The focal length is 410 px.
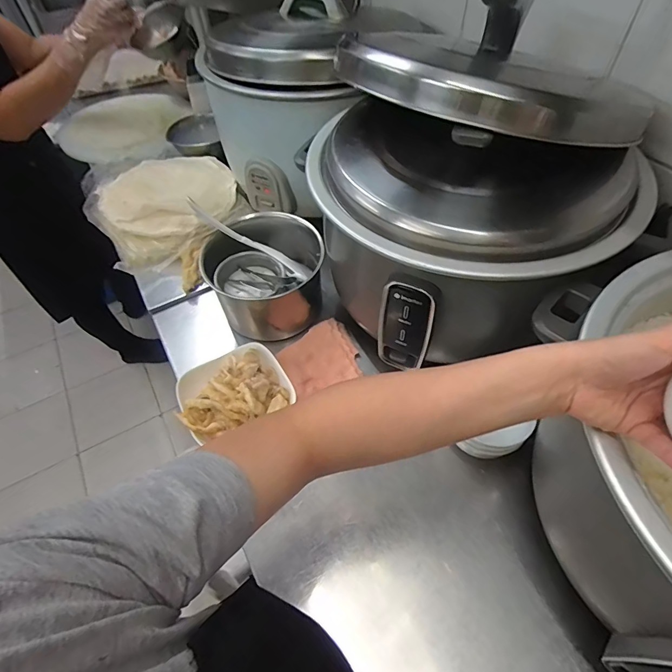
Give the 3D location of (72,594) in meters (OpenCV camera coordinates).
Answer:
(-0.109, 0.107, 0.169)

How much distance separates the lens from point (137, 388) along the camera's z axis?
1.703m

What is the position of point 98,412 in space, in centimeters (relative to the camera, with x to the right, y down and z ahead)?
(-95.4, 30.8, 164.4)

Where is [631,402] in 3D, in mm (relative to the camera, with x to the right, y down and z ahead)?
(216, 49, 300)

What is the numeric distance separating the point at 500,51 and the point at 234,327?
1.785 feet

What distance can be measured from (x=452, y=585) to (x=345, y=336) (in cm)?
37.5

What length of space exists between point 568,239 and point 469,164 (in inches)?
5.92

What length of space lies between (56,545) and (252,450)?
0.439ft

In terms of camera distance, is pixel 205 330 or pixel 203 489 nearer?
pixel 203 489

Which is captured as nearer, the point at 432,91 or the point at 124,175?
the point at 432,91

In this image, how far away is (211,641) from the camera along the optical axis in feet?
0.674

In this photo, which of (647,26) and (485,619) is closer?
(485,619)

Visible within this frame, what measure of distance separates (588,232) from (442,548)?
40.7 cm

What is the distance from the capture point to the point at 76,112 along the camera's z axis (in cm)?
114.8

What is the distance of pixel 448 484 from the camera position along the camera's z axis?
1.802 ft

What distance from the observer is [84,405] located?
1.613 meters

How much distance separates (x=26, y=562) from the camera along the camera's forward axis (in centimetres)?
16.4

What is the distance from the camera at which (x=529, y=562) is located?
19.04 inches

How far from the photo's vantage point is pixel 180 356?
701mm

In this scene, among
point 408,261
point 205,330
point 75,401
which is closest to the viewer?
point 408,261

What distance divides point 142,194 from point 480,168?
645mm

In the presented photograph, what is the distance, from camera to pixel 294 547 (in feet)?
1.633

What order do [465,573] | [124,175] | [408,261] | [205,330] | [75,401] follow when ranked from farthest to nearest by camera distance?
[75,401] → [124,175] → [205,330] → [465,573] → [408,261]
